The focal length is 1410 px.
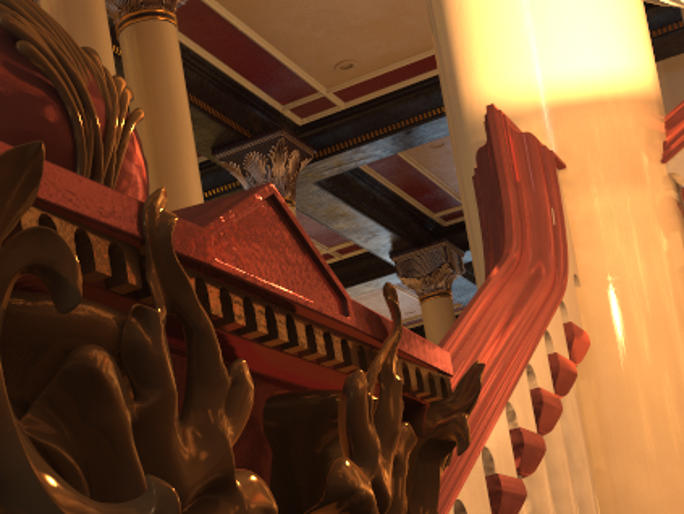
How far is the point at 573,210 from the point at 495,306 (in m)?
0.45

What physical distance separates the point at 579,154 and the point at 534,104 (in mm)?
112

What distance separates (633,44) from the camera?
2402 mm

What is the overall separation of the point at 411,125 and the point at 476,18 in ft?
33.2

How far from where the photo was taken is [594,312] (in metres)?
2.23

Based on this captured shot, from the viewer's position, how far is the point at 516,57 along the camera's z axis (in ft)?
7.76

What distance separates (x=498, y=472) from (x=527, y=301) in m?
0.42

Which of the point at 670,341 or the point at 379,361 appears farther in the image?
the point at 670,341

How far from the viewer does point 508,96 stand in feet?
7.75

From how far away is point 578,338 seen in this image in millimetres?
2109

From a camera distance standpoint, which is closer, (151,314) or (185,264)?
(151,314)

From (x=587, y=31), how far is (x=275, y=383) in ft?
5.84

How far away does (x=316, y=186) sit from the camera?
43.9 ft

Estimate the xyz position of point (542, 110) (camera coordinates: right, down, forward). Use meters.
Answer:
(0.31, -0.22, 2.33)

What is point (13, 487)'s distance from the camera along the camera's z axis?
1.42ft

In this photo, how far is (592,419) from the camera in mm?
2182

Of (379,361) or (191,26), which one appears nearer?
(379,361)

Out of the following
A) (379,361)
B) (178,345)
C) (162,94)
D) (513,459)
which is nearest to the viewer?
(178,345)

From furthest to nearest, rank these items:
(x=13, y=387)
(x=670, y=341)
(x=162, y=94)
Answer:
(x=162, y=94)
(x=670, y=341)
(x=13, y=387)

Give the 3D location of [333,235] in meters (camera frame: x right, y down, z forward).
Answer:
(-0.11, -0.22, 15.74)

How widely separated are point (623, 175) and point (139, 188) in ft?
5.49

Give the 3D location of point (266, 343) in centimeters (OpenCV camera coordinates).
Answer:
(-3, 4, 62)

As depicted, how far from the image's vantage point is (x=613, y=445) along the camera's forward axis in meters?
2.16
